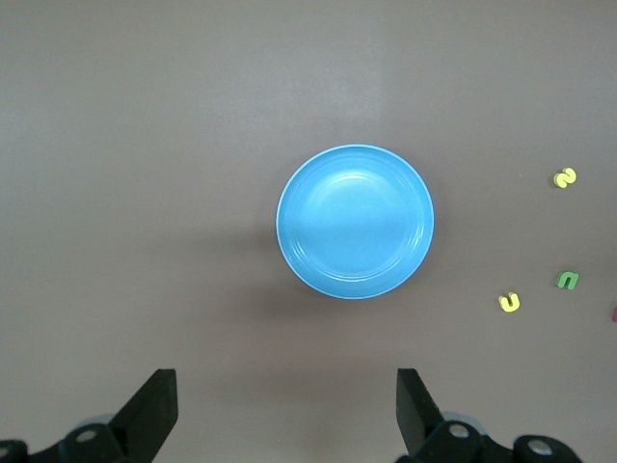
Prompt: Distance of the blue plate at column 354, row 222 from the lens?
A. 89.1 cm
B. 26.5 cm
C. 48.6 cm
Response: C

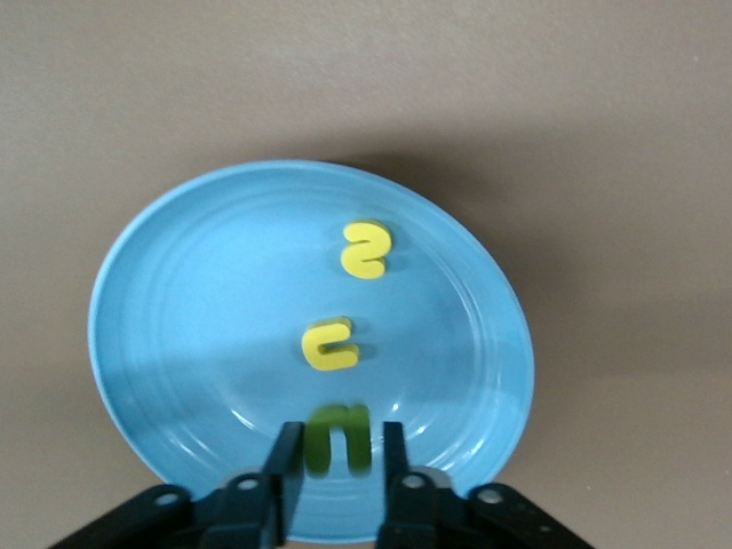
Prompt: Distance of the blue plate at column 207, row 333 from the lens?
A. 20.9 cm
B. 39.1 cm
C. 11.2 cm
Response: A

